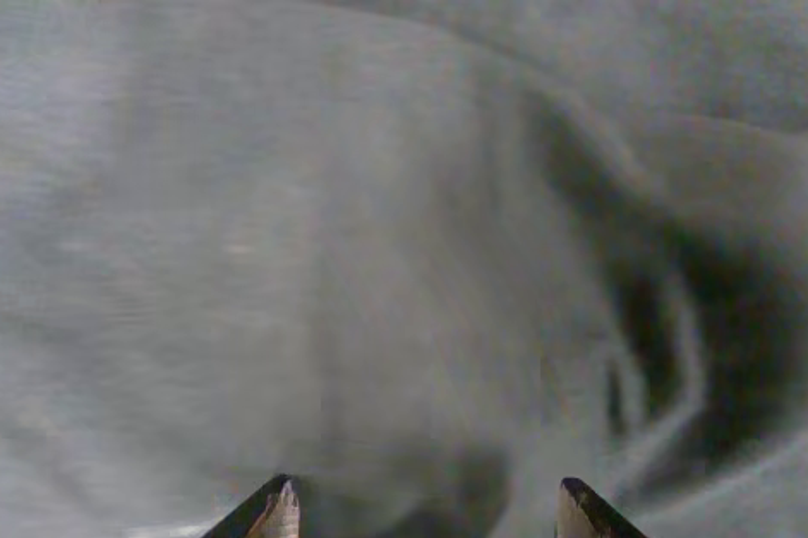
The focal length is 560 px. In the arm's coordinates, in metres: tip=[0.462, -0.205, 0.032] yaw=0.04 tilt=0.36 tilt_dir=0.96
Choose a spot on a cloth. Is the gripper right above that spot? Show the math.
Cloth: pixel (405, 249)
Spot straight below the gripper: (390, 419)
Error right in the image ~ 0.004 m
Error up in the image ~ 0.041 m
Image right, in the arm's axes = (cos(yaw), sin(yaw)) = (cos(0.04), sin(0.04)) = (0.999, 0.040)
Image up, in the arm's axes = (-sin(yaw), cos(yaw)) = (-0.040, 0.999)
Move = error right * image right + error up * image up = 0.004 * (0.999, 0.040) + 0.041 * (-0.040, 0.999) = (0.002, 0.041) m
Target = tip + move = (0.462, -0.205) + (0.002, 0.041) = (0.464, -0.164) m
Length of the move = sqrt(0.002**2 + 0.041**2) = 0.041 m
Lined up (within 0.02 m)? 0.041 >= 0.02, so no
